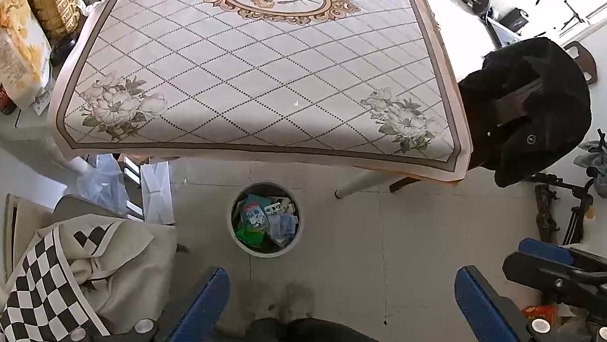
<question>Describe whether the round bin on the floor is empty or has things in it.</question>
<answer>has things in it</answer>
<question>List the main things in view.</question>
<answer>table with floral cloth, bin of rubbish, black garment, checkered fabric, plastic bags</answer>
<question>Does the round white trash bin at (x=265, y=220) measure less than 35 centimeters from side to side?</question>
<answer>yep</answer>
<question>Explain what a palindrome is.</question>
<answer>A palindrome is a word or phrase that reads the same forwards and backwards, such as "level".</answer>
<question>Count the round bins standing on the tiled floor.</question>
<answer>There is one round bin on the floor.</answer>
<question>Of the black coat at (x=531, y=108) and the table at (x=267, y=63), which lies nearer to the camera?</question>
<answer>the table</answer>
